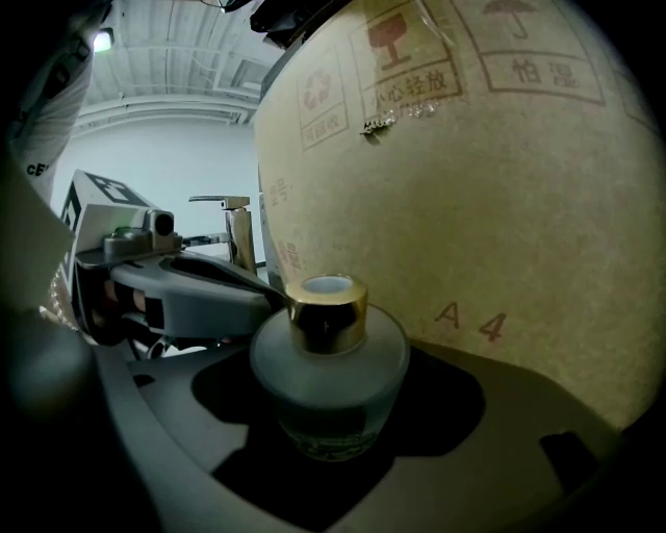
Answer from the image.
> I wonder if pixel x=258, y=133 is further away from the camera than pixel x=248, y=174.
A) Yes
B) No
B
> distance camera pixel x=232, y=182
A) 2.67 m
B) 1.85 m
B
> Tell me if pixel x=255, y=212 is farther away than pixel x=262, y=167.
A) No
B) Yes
B
